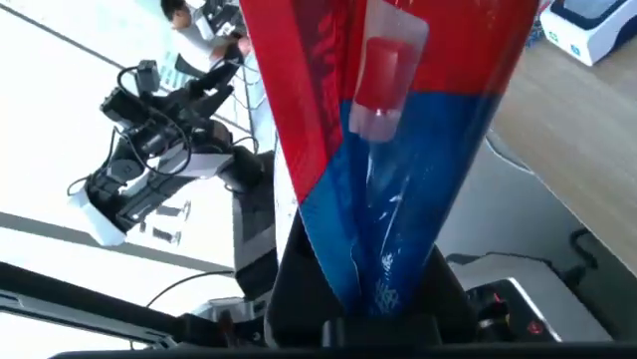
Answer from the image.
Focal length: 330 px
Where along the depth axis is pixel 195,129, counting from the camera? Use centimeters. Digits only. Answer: 59.1
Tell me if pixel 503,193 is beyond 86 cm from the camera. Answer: yes
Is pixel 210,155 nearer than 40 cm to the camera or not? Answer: no
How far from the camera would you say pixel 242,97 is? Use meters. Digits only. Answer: 3.758
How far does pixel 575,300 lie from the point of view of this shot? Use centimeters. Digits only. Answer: 86.6
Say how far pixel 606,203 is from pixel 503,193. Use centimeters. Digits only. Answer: 86.8
